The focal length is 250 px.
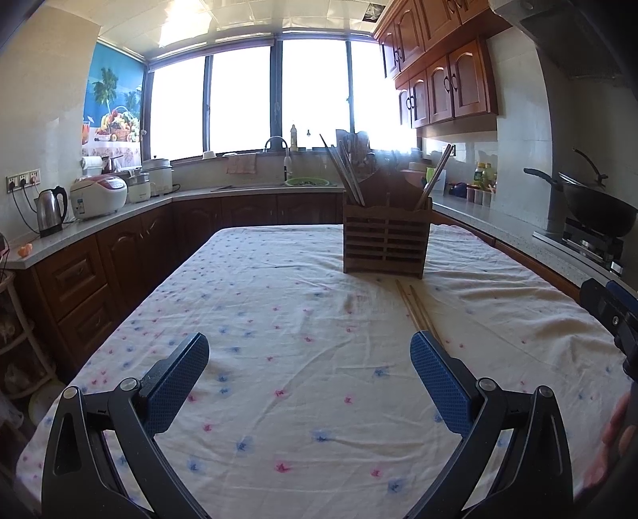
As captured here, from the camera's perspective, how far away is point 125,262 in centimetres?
96.3

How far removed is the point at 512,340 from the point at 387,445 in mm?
216

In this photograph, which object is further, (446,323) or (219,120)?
(219,120)

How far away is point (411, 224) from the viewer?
14.52 inches

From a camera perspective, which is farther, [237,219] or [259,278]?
[237,219]

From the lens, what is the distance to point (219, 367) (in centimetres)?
21.3

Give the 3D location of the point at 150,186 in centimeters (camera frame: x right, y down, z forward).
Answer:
(-114.6, -55.7, 148.7)

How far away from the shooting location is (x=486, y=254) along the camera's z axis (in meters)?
0.49

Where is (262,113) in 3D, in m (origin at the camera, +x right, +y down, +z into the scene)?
(-0.395, -1.324, 1.884)

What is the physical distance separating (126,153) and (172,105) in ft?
2.15

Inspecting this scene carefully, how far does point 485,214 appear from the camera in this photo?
0.75m

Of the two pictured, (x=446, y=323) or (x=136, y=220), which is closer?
(x=446, y=323)

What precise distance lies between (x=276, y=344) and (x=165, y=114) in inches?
100.98

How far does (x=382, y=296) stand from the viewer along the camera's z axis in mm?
342

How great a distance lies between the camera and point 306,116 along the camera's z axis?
74.66 inches

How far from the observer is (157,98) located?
1.72 metres

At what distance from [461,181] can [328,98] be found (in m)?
1.32

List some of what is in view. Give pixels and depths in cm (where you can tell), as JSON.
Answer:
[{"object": "holder", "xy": [385, 240], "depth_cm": 38.8}, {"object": "kettle", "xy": [52, 212]}, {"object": "sink", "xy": [279, 184]}, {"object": "chopsticks", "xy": [417, 311], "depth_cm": 29.8}, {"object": "cloth", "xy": [259, 319], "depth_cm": 29.3}]
